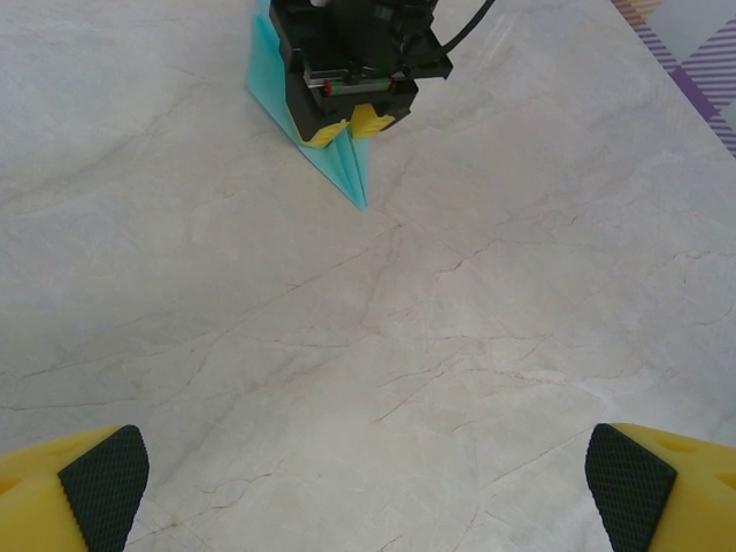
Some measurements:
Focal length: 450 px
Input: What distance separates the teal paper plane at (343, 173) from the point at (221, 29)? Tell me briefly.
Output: ~16.8 cm
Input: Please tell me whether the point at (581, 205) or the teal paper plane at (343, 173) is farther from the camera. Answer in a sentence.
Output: The point at (581, 205) is the farther one.
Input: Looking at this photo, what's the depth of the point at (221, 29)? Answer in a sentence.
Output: It's 37.5 cm away.
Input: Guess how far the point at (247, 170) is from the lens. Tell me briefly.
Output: 32.4 cm from the camera.
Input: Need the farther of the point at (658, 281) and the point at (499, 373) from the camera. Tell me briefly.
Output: The point at (658, 281).
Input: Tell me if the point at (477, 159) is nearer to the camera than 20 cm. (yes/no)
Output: No.
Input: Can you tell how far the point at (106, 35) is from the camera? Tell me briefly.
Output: Somewhere near 33.7 cm.
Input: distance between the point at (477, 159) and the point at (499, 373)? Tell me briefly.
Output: Straight line: 19.2 cm.
